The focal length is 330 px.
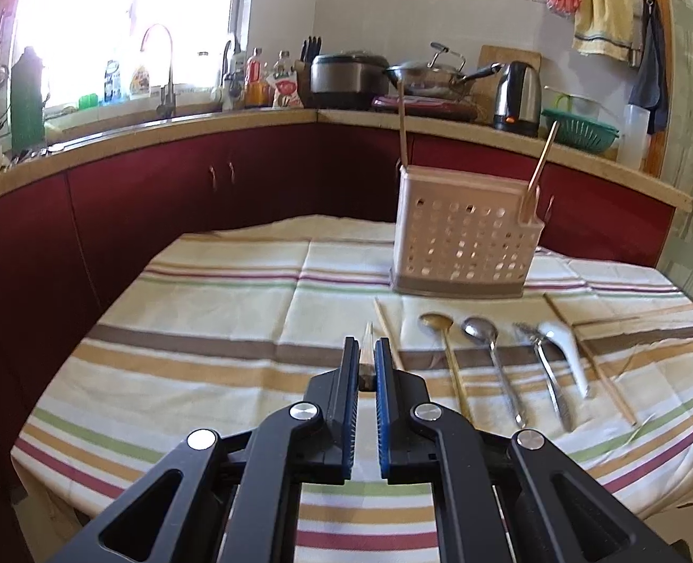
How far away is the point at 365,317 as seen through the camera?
13.93 inches

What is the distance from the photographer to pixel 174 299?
362 mm

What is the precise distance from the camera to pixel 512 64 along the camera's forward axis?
0.659 meters

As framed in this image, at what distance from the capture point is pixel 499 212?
1.096 feet

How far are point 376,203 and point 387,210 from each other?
4.4 centimetres

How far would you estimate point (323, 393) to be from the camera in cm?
8.9

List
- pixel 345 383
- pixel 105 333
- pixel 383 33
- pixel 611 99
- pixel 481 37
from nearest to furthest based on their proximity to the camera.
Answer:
pixel 345 383 → pixel 105 333 → pixel 611 99 → pixel 481 37 → pixel 383 33

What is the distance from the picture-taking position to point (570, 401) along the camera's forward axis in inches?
9.55

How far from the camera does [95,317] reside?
59.8cm

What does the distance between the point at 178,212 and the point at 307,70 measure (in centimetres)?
86.3

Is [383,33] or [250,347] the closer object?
[250,347]

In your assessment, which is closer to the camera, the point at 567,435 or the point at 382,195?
the point at 567,435

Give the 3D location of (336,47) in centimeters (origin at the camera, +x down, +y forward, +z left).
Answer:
(-121.7, 138.6, 7.3)

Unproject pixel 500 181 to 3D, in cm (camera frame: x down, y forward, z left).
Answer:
(-12.7, 37.1, -19.6)

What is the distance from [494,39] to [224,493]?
4.880 feet

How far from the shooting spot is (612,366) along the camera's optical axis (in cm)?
27.4

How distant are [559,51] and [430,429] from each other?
4.645 feet

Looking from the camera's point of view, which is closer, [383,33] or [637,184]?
[637,184]

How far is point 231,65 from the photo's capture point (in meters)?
1.094

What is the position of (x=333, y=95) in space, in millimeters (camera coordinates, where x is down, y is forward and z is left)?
(-661, 1031, 54)

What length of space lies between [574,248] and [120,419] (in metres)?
0.924

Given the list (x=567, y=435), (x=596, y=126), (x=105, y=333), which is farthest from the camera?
(x=596, y=126)

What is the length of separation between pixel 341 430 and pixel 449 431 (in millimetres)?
25
